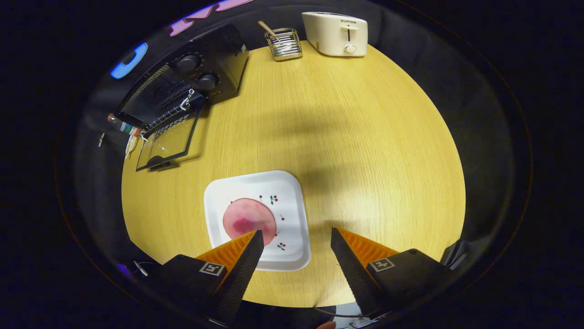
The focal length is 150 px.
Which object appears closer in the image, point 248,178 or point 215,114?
point 248,178

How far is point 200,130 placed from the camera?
255 millimetres

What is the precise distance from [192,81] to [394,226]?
43.2cm

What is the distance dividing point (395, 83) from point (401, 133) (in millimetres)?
157

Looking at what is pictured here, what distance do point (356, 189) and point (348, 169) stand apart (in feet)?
0.104

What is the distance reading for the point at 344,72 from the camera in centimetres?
23.7

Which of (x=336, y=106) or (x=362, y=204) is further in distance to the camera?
(x=336, y=106)

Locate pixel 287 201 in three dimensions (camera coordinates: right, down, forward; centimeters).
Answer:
(-1.1, 5.2, 18.7)

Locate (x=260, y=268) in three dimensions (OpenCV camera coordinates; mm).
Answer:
(-52, 170, 156)

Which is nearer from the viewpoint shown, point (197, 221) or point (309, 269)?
point (309, 269)

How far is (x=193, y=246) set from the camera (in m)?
0.190

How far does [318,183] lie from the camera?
0.185m

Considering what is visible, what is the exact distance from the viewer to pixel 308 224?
6.79 inches

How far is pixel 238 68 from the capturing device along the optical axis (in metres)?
0.251

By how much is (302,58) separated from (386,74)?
0.214m

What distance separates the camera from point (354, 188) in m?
0.175

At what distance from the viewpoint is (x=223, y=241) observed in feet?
0.612

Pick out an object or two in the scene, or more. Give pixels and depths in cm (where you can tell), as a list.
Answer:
- white square plate (283, 192): 19.1 cm
- wire holder (283, 45)
- cream pop-up toaster (336, 33)
- small bottle (122, 124)
- round wooden table (365, 137): 18.8 cm
- black toaster oven (200, 75): 17.4 cm
